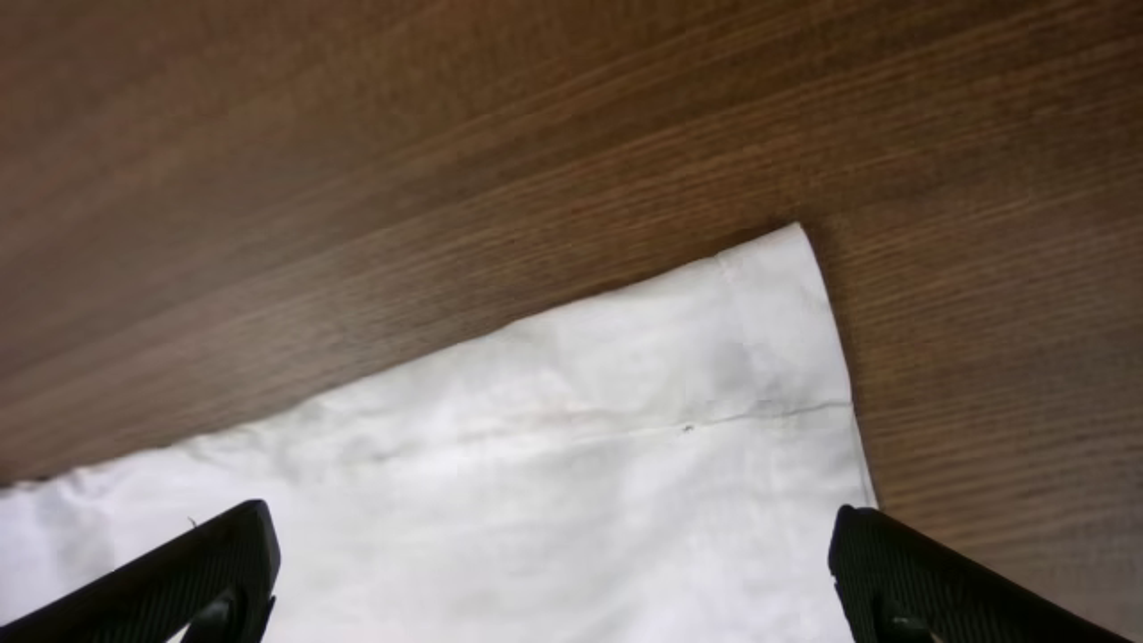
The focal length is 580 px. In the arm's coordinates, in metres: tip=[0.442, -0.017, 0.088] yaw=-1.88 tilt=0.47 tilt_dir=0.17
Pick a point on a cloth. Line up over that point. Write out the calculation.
Cloth: pixel (577, 483)
Spot straight below the gripper: (635, 423)
Gap right in the picture ~ -0.020 m
Gap up in the picture ~ -0.021 m
Picture right, in the arm's axes = (cos(yaw), sin(yaw)) = (cos(-1.88), sin(-1.88)) = (-0.304, -0.953)
Picture up, in the arm's axes = (-sin(yaw), cos(yaw)) = (0.953, -0.304)
Move = gap right * picture right + gap up * picture up = -0.020 * (-0.304, -0.953) + (-0.021) * (0.953, -0.304) = (-0.014, 0.025) m
Target = tip + move = (0.442, -0.017) + (-0.014, 0.025) = (0.428, 0.008) m
Length of the move = sqrt((-0.014)**2 + 0.025**2) = 0.029 m
Lined up before the move (within 0.02 m)? 0.029 >= 0.02, so no
